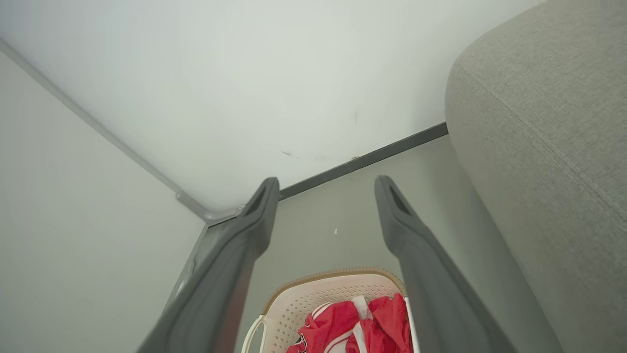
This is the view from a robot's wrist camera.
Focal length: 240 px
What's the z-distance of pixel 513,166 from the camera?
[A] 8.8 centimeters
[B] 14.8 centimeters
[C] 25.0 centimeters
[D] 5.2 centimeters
C

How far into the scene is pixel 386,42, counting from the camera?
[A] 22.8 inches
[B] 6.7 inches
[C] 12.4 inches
A

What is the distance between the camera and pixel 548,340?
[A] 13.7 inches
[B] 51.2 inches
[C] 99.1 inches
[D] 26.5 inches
A

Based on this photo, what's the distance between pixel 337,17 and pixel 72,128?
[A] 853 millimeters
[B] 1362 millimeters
A

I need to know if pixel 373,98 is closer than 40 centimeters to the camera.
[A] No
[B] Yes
A

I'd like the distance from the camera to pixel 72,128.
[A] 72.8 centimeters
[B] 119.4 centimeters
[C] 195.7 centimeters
A

